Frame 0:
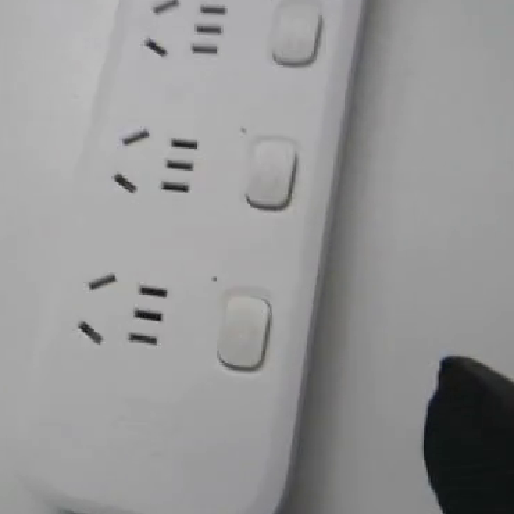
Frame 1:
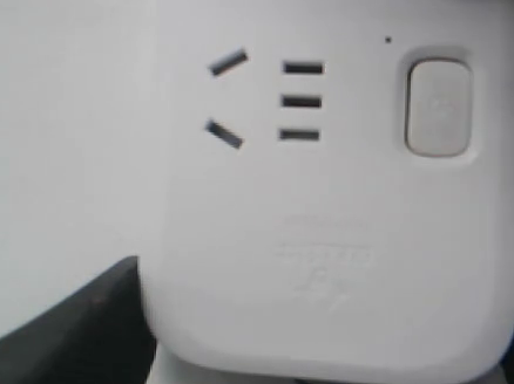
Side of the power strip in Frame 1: right.
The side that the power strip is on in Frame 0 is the left.
